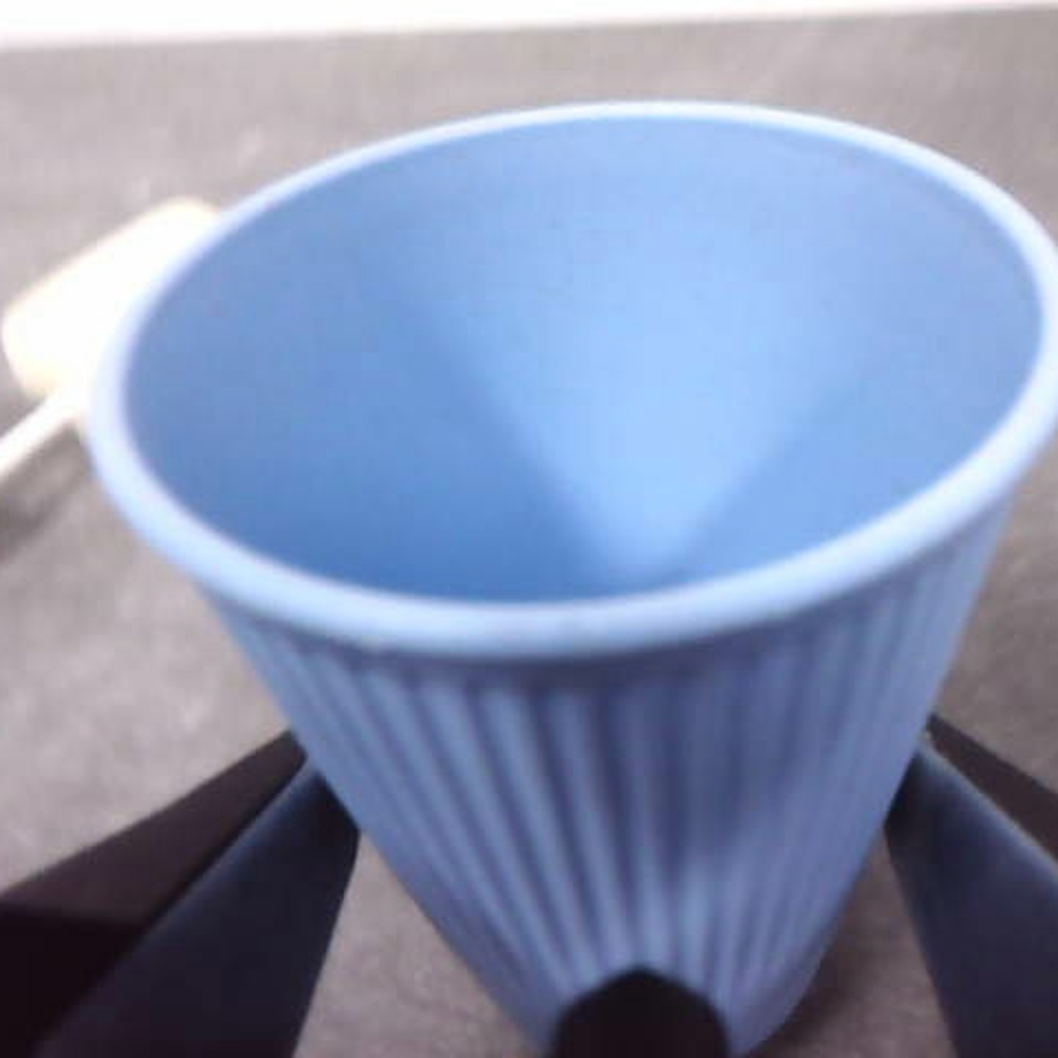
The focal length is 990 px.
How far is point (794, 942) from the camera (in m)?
0.10
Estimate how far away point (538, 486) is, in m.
0.13
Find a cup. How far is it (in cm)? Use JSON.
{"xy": [587, 446], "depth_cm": 13.1}
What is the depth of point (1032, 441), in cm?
6.3
